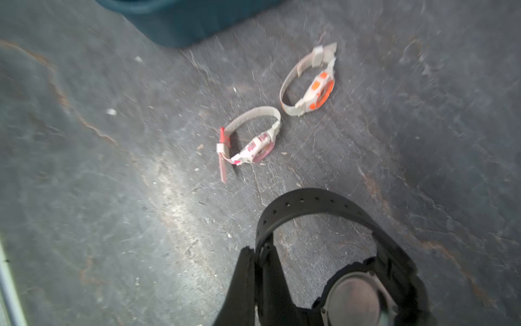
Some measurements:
The real-world length of the orange-and-white watch at (321, 56) comes to approximately 0.08 metres.
A grasp on the orange-and-white watch at (321, 56) requires a jaw opening of about 0.04 metres.
The segment joining the pink-and-white watch at (256, 151) and the orange-and-white watch at (321, 56) has a length of 0.11 metres.
